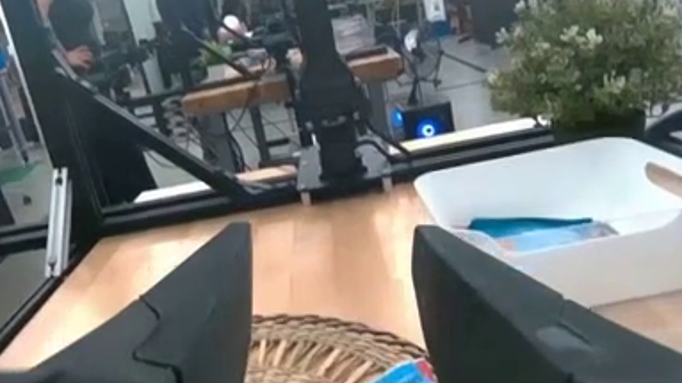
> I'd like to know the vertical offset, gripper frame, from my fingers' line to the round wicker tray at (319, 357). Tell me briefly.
Should be 234 mm down.
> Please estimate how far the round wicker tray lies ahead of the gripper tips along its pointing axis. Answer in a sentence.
The round wicker tray is 253 mm ahead.
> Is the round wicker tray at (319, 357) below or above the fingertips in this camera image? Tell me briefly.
In the camera image, the round wicker tray at (319, 357) is below the fingertips.
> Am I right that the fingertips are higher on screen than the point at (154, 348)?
Yes.
